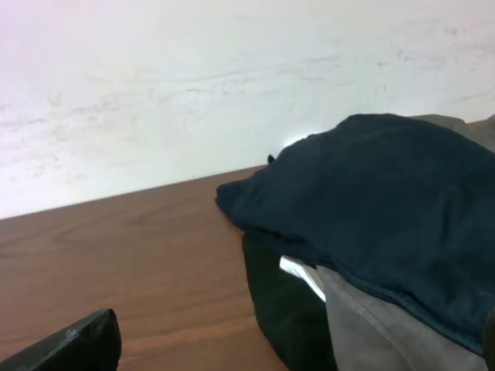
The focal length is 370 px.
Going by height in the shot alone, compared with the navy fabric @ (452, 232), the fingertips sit lower.
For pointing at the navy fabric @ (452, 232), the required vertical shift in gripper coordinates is down.
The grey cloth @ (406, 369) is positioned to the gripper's right.
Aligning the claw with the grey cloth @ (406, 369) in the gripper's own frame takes 2.7 in to the right and 4.7 in down.
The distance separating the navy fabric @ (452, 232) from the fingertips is 9.6 in.
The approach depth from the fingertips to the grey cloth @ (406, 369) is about 3.8 in.
